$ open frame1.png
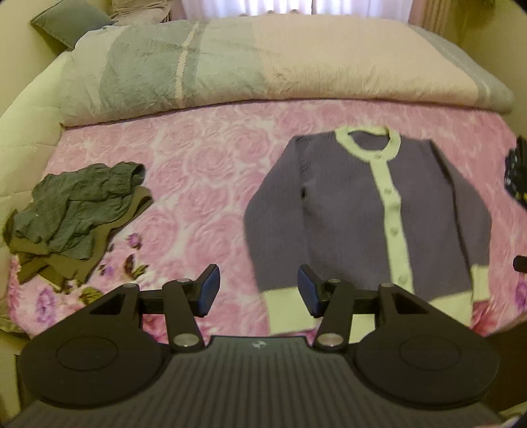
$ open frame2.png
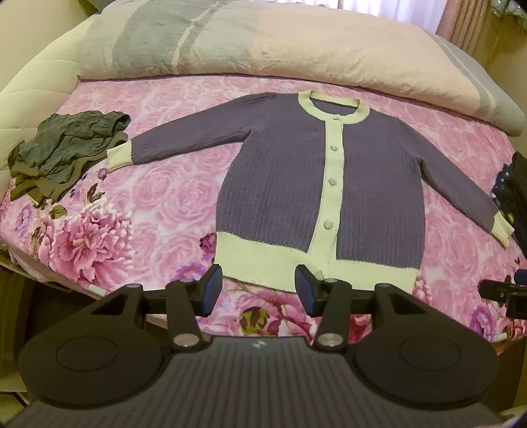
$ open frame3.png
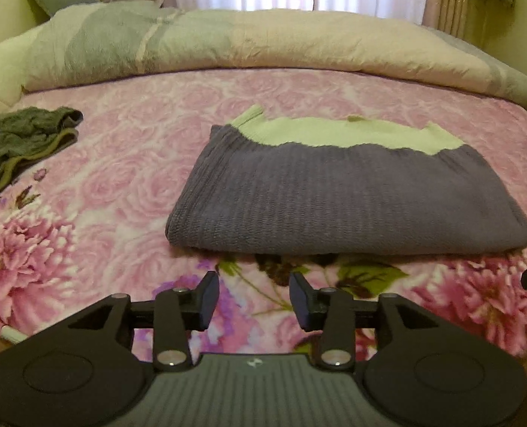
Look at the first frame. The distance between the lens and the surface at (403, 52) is 708 millimeters.
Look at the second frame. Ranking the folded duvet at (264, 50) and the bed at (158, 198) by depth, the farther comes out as the folded duvet.
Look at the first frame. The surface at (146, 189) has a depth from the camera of 543 millimeters.
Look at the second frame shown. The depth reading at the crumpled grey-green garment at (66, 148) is 544 millimeters.
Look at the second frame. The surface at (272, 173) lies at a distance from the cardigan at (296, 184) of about 58 millimeters.
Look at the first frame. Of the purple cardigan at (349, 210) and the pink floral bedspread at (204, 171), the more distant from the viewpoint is the pink floral bedspread.
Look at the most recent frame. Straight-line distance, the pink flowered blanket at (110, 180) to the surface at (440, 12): 2263 millimeters.
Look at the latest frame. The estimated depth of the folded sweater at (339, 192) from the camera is 294 millimeters.
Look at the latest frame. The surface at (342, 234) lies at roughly 261 millimeters from the camera.
